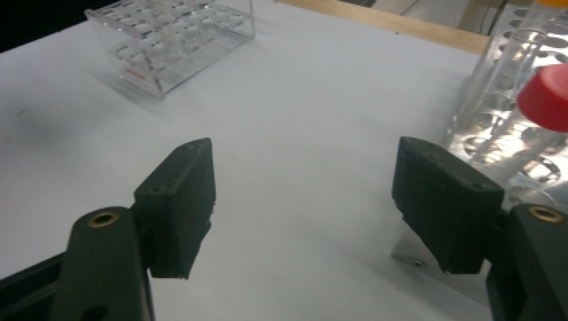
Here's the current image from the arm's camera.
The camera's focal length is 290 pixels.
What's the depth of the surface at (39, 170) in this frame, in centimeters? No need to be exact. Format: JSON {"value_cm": 24}
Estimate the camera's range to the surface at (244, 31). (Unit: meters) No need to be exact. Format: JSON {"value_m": 0.39}
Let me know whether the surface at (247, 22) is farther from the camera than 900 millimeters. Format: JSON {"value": false}
